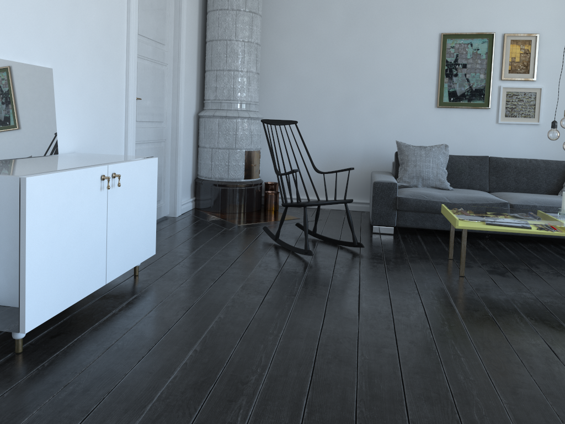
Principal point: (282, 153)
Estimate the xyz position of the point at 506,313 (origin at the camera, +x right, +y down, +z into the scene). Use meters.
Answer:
(1.20, 0.86, 2.61)

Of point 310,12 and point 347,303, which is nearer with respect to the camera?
point 347,303

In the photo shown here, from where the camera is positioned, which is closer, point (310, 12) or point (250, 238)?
point (250, 238)

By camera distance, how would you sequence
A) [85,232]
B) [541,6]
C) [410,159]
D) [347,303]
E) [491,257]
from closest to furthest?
1. [85,232]
2. [347,303]
3. [491,257]
4. [410,159]
5. [541,6]

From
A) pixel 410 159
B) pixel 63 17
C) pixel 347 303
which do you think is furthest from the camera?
pixel 410 159

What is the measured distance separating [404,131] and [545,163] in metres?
1.44

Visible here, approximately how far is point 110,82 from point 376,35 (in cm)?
312

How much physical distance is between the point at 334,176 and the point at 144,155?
7.52 feet

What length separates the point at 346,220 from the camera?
16.5 feet

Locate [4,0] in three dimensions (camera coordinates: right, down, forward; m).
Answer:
(-1.40, -0.77, 2.45)

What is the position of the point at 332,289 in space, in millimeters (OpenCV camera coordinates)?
(297, 806, 2893)

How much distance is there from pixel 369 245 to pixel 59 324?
2473 millimetres

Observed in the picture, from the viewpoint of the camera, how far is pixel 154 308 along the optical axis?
2.49m

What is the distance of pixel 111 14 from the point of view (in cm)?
347

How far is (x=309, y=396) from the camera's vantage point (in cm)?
175

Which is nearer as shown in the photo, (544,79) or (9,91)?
(9,91)

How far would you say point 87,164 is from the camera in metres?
5.99

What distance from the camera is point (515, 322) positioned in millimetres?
2491

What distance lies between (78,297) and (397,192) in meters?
2.94

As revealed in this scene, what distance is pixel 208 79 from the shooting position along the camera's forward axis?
5238 millimetres

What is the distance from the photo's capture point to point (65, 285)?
6.98ft

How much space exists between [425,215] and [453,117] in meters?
1.52

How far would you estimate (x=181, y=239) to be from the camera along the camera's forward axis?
393 centimetres
